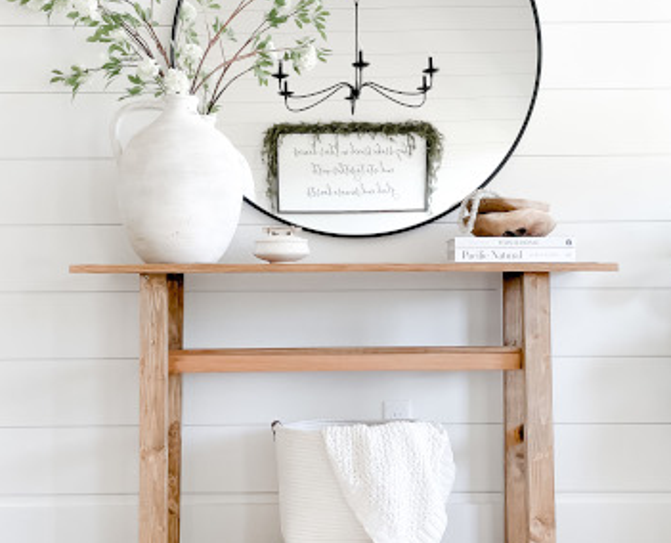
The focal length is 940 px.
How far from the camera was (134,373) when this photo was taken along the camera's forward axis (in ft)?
7.37

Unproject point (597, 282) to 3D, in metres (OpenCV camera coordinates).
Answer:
(0.63, 0.03, 2.24)

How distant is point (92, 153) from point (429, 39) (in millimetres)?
845

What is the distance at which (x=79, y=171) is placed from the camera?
2.24m

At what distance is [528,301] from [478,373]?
37 cm

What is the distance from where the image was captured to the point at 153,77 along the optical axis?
2.14 meters

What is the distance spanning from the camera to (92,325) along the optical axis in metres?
2.25

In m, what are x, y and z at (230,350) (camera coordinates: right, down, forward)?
(-0.22, 0.17, 1.98)

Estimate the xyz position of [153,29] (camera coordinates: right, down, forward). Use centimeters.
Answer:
(-43, -58, 223)

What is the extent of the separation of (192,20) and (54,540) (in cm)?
126

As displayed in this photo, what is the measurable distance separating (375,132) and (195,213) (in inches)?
20.2

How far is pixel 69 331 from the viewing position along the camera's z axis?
225 centimetres

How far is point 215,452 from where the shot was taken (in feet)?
7.33

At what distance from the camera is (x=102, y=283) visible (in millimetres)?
2250

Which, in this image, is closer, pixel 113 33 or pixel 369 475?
pixel 369 475

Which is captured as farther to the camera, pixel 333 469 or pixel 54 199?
pixel 54 199

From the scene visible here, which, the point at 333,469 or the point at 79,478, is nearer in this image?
the point at 333,469

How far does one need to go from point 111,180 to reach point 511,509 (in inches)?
47.6

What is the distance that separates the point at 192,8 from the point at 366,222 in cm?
64

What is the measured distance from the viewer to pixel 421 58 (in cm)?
221

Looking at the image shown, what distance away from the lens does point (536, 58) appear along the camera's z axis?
2.21m
